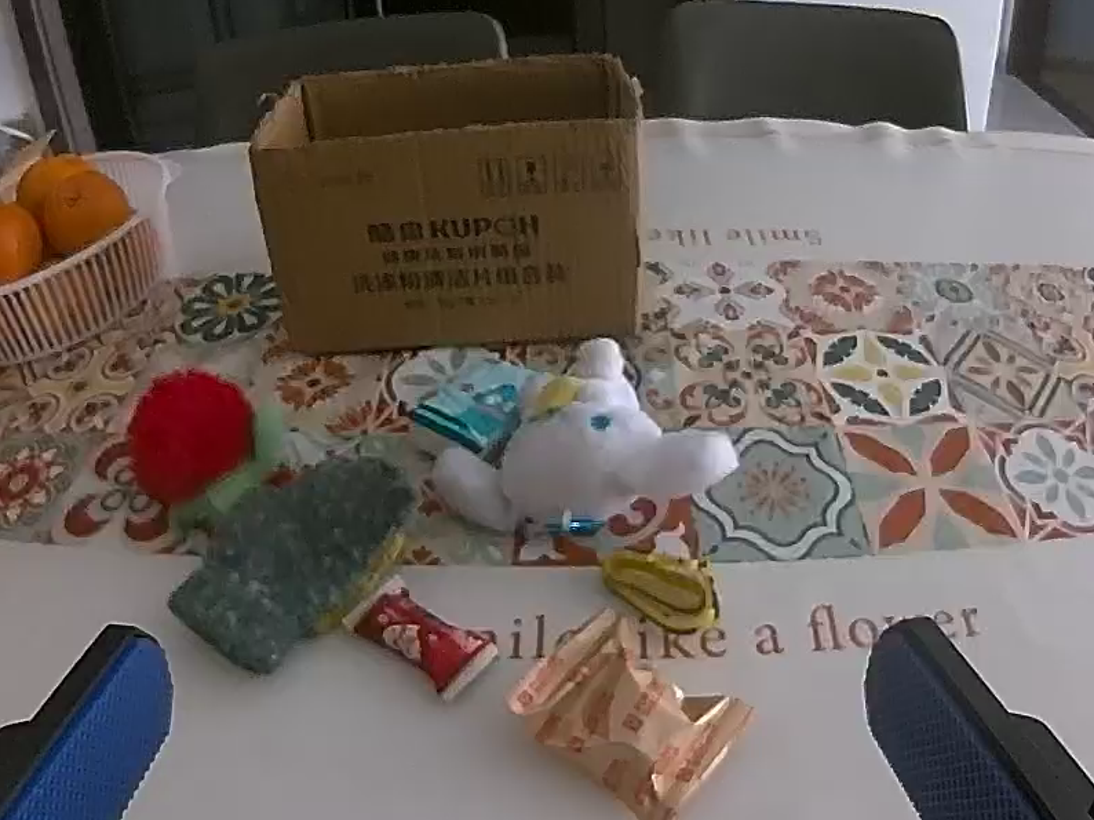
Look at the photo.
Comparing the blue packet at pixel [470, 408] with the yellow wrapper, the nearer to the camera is the yellow wrapper.
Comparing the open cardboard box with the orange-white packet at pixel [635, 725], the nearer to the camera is the orange-white packet.
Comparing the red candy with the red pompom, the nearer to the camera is the red candy.
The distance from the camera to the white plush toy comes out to 15.5 in.
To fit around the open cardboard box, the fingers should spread 9.1 in.
